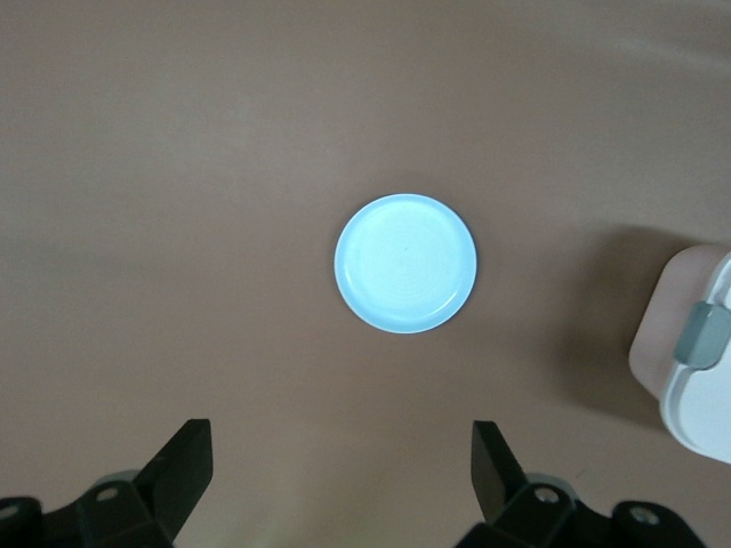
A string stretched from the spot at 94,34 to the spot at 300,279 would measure 431 mm.
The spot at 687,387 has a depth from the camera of 443 mm.
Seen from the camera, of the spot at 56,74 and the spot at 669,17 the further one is the spot at 56,74.
